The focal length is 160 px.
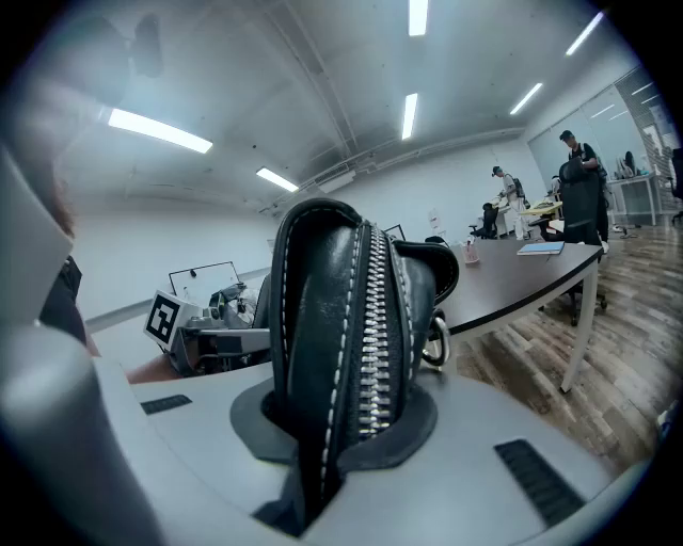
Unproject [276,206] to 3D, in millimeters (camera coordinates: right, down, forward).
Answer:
(-1716, -1755, 4076)

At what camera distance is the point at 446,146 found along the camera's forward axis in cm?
311.0

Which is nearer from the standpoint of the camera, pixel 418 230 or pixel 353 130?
pixel 353 130

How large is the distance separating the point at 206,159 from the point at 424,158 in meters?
4.90

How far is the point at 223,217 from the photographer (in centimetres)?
293.9

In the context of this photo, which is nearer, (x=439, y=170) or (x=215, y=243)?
(x=215, y=243)

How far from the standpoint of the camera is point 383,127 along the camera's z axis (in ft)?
10.03

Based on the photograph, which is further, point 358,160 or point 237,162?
point 358,160

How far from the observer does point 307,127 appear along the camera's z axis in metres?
2.36

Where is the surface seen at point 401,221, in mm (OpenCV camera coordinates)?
(1633, -1304, 4011)

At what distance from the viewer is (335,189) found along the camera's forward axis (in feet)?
14.55

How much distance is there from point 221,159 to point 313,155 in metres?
1.98

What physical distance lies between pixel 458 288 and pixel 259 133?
329.6 centimetres

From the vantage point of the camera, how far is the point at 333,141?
117.22 inches

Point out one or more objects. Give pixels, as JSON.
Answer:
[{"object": "zip", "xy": [374, 341]}, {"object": "metal ring", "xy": [435, 343]}]

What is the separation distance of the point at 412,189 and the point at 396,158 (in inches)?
35.82

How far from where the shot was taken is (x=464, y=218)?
11.314 feet

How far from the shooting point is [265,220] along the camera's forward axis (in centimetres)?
433.1
